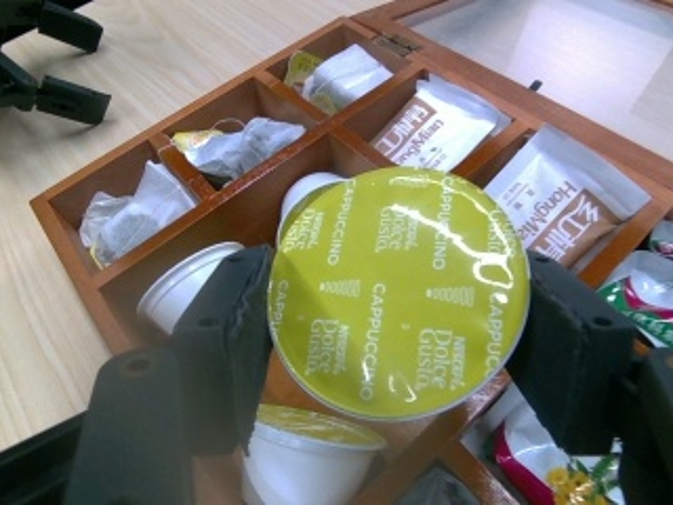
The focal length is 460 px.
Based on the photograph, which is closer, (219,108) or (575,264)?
(575,264)

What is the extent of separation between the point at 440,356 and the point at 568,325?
22mm

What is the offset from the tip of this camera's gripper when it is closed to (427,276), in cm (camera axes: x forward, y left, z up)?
(-2.8, -0.6, 0.2)

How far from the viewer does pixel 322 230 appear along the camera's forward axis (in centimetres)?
9.1

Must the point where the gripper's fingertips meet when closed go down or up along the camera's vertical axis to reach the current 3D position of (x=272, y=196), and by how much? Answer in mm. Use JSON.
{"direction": "up", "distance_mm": 32}

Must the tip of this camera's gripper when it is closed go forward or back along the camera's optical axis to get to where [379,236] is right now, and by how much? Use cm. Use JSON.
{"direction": "back", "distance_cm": 2.4}

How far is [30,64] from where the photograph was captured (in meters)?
0.372

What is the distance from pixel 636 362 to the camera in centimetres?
6.9

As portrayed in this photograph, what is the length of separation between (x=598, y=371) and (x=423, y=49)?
0.702 ft

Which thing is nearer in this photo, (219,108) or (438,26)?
(219,108)

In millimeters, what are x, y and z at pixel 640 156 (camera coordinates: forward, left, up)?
(184, -125, 39)

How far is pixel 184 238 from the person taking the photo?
0.194 meters

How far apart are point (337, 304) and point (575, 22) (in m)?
0.322

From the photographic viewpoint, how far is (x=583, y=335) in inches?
2.73

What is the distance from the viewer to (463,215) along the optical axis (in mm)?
86

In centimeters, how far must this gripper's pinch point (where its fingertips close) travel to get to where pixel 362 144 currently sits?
10.8

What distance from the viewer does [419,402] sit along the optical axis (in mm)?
79

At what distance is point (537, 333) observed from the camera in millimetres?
82

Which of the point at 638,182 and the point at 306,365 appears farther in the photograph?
the point at 638,182

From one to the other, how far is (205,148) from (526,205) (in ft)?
0.477

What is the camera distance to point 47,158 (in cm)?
30.6

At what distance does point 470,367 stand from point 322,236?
0.119 ft

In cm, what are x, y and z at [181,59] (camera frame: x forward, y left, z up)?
(35.4, 11.9, 14.9)

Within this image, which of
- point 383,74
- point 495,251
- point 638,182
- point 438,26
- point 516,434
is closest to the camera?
point 495,251

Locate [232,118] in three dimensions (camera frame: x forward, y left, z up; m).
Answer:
(0.249, 0.056, 0.073)

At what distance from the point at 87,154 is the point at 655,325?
0.325 meters

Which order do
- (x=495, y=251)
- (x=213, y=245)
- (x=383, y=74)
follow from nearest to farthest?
1. (x=495, y=251)
2. (x=213, y=245)
3. (x=383, y=74)
